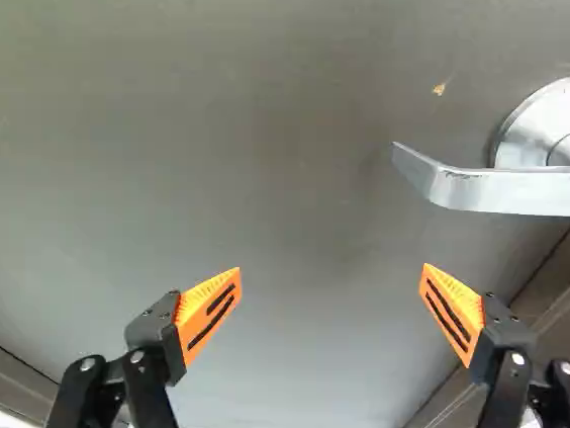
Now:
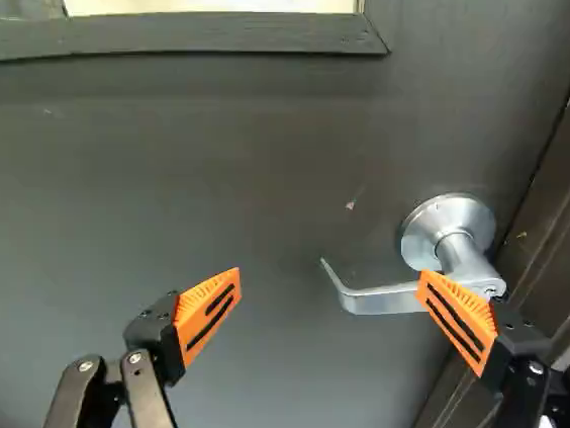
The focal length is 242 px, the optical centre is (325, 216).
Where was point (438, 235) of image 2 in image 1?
[552, 138]
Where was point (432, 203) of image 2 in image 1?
[545, 95]
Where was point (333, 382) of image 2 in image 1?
[375, 332]
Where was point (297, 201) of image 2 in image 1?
[368, 88]
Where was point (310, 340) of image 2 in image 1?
[358, 282]
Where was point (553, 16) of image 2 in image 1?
out of view
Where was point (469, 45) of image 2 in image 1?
out of view
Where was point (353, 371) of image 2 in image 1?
[399, 320]
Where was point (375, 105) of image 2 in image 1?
out of view
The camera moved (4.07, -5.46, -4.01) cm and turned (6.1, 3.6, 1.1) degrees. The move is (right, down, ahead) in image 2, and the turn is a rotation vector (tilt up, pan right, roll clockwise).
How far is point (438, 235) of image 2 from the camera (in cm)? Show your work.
In image 1: (552, 138)
Lens distortion: small
With the camera's turn undone = (552, 138) rotated by (-6.1, -3.6, -1.1) degrees = (518, 165)
Disparity in x = 518 - 438 = 80 px
Pixels from centre = 518 - 325 = 193 px
Depth = (focal length * move right - pixels from centre * move ahead) / disparity = (242 * 4.07 - 193 * (-4.01)) / 80 = (984.94 - (-773.93)) / 80 = 1758.87 / 80 = 22.0 cm
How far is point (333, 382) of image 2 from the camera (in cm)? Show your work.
In image 1: (375, 332)
Lens distortion: small
With the camera's turn undone = (375, 332) rotated by (-6.1, -3.6, -1.1) degrees = (364, 363)
Disparity in x = 364 - 333 = 31 px
Pixels from centre = 364 - 325 = 39 px
Depth = (focal length * move right - pixels from centre * move ahead) / disparity = (242 * 4.07 - 39 * (-4.01)) / 31 = (984.94 - (-156.39)) / 31 = 1141.33 / 31 = 36.8 cm
